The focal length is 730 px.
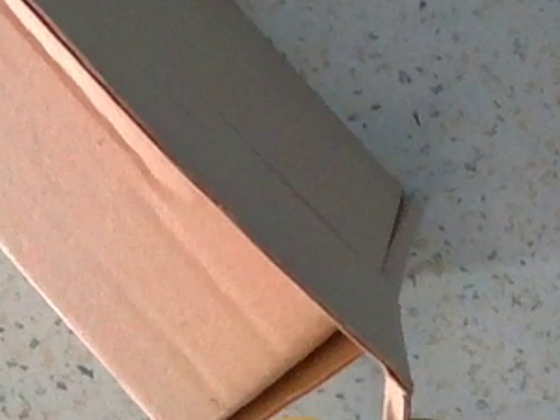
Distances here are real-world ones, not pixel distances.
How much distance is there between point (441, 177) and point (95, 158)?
0.396 feet

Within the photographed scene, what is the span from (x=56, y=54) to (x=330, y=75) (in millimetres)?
112

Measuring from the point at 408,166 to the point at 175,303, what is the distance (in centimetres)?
11.3

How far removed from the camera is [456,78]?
0.668 ft

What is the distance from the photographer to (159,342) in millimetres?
114

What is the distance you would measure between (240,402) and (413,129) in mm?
116

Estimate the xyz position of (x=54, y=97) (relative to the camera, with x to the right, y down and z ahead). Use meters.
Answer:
(-0.033, -0.017, 0.111)

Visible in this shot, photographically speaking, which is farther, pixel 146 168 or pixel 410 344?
pixel 410 344

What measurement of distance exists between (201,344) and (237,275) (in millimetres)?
13

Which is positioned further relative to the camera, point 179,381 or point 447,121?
point 447,121

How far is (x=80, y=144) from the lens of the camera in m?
0.112

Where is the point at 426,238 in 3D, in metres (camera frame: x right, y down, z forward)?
(0.043, 0.008, 0.210)

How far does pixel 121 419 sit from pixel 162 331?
12.9 cm

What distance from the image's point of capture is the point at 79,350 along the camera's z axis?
0.755 feet

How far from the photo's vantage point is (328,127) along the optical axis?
7.34 inches

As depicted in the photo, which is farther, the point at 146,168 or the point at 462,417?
the point at 462,417

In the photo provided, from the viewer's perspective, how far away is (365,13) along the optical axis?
0.206 meters

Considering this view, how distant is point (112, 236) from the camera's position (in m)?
0.113

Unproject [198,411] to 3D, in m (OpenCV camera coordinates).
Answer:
(-0.012, 0.031, 0.115)

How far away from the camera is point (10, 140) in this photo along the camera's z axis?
11.5 centimetres

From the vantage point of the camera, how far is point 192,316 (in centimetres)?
11.2
